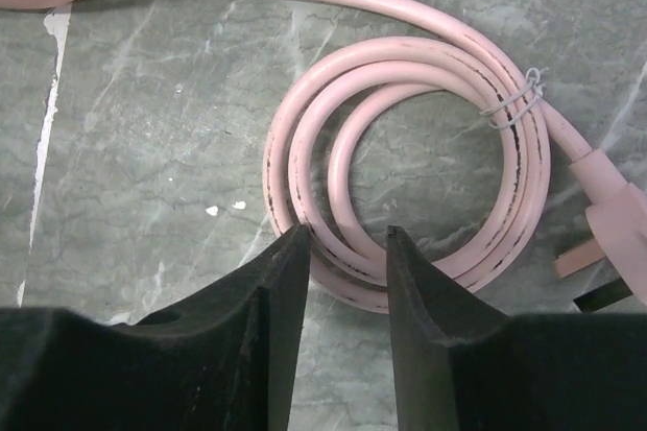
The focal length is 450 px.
Looking at this frame, how far are the fingertips from the plug?
A. 16.6 cm
B. 8.8 cm

B

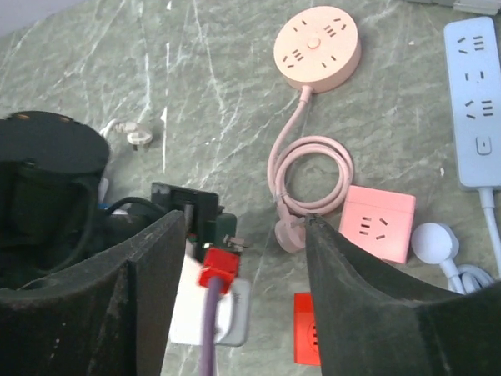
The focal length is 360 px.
Looking at this frame, how far are the fingertips from the white power strip at (480, 117)?
A. 17.2 cm
B. 29.3 cm

B

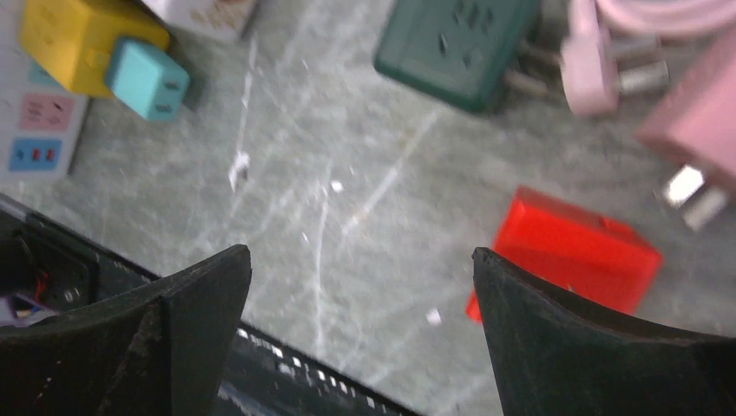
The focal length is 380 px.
Looking at this frame, how far are the fingertips from the yellow cube at (69, 32)?
A. 24.5 cm
B. 12.6 cm
C. 3.4 cm
D. 6.5 cm

A

